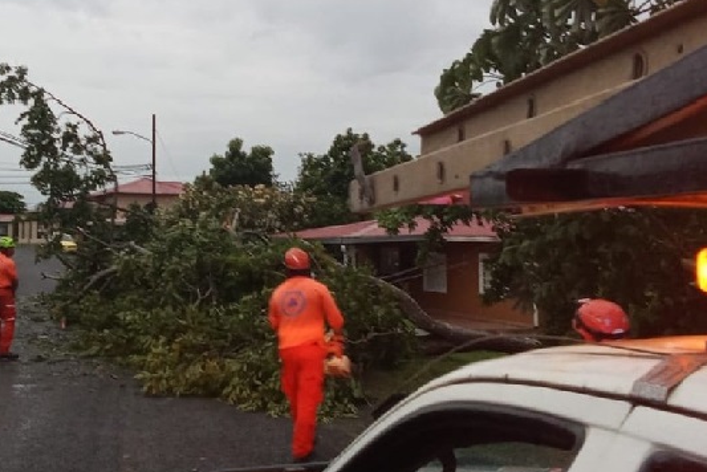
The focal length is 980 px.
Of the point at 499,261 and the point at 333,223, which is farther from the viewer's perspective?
the point at 333,223

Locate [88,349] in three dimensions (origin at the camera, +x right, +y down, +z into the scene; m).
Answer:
(-4.01, 1.71, 14.74)

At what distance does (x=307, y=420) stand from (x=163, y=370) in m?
4.38

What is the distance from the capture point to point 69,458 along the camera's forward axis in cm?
814

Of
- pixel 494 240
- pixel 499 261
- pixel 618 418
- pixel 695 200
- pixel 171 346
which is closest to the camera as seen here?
pixel 618 418

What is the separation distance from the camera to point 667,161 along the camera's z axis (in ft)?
5.68

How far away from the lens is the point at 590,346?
6.75ft

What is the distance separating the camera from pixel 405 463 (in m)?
2.38

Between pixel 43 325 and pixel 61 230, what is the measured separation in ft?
6.42

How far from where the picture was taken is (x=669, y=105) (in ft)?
5.80

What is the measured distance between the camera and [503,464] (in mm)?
3125

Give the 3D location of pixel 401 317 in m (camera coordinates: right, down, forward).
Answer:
(0.59, 1.01, 12.05)

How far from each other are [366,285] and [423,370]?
907 cm

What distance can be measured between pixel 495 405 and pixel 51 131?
18.6 metres

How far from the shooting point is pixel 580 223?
8.57 meters

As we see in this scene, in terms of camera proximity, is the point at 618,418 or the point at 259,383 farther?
the point at 259,383

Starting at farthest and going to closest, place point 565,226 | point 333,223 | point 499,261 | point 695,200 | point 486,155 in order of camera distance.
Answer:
1. point 333,223
2. point 499,261
3. point 565,226
4. point 486,155
5. point 695,200

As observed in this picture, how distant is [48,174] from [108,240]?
174 cm

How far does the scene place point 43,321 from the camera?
19.3 metres

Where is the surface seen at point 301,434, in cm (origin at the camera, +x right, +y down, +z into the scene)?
(-41, 159, 782)

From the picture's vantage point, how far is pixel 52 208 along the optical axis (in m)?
19.2

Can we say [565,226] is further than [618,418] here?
Yes

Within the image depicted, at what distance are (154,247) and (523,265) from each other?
817 cm
